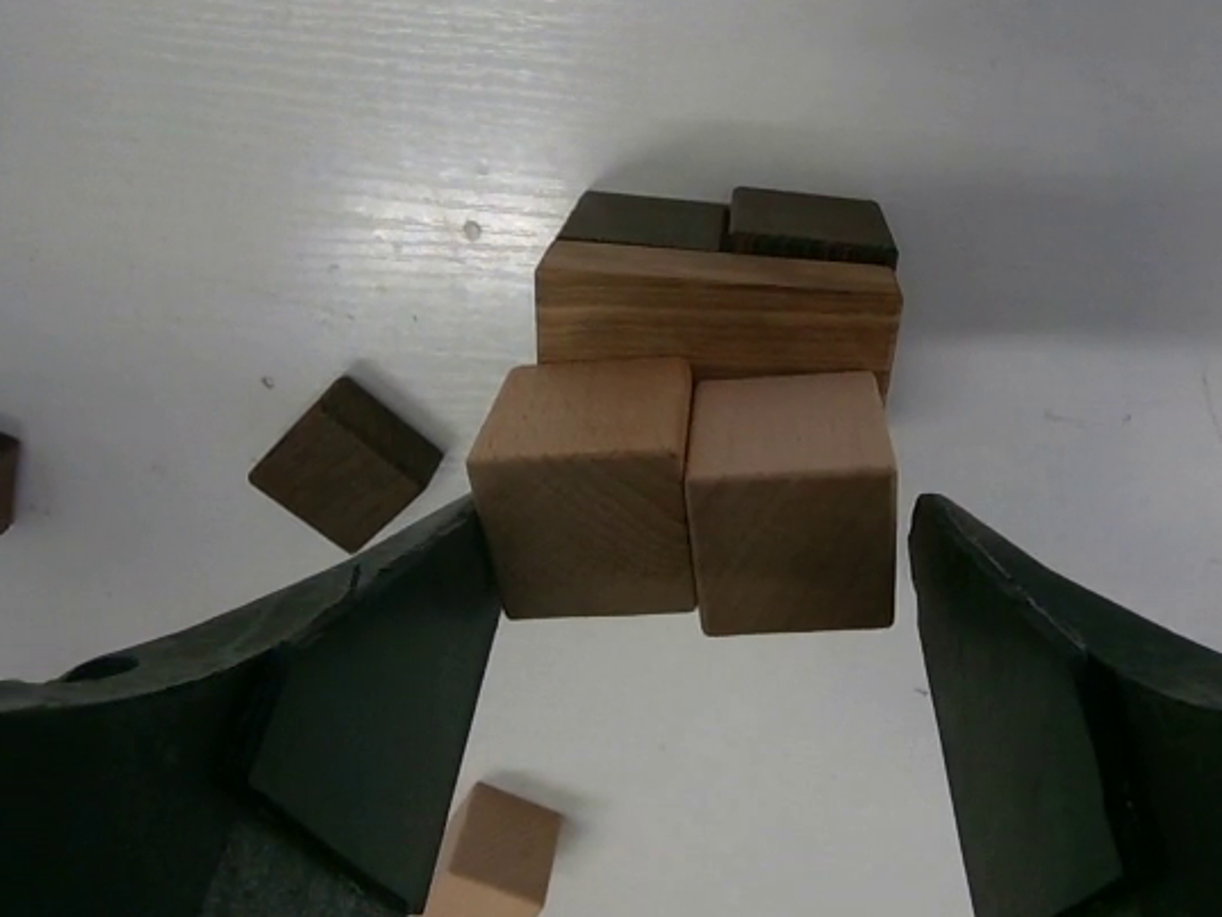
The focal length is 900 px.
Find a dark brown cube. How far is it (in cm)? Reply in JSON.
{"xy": [349, 465], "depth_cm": 19.6}
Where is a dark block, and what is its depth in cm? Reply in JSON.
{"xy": [774, 224], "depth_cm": 15.9}
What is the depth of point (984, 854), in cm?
10.7
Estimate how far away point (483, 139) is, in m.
0.174
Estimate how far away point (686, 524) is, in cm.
13.0
